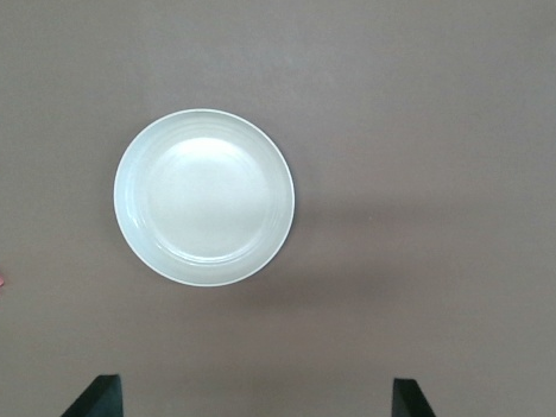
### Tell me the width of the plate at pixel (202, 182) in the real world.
About 19.9 cm.

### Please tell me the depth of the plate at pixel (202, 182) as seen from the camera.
About 52.6 cm.

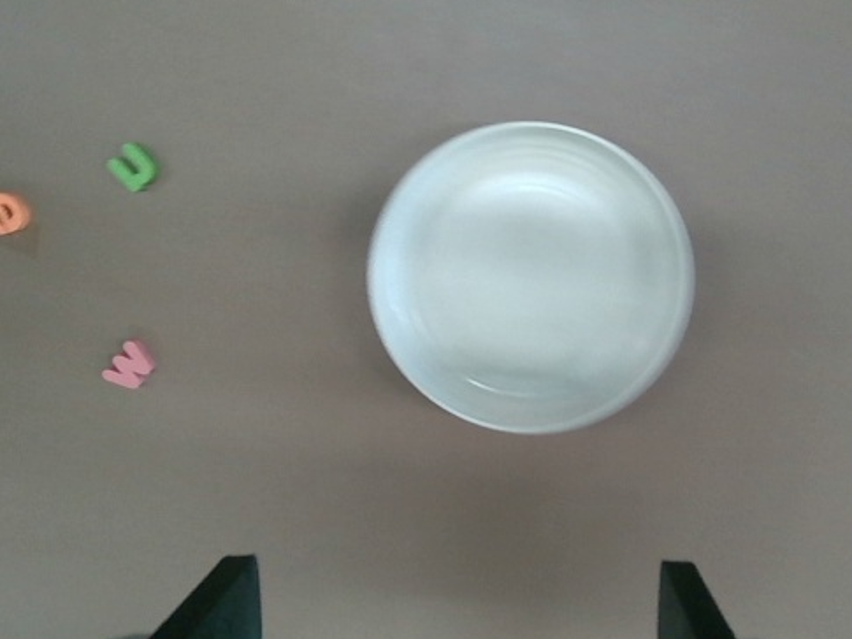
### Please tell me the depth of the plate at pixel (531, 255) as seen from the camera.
About 44.0 cm.

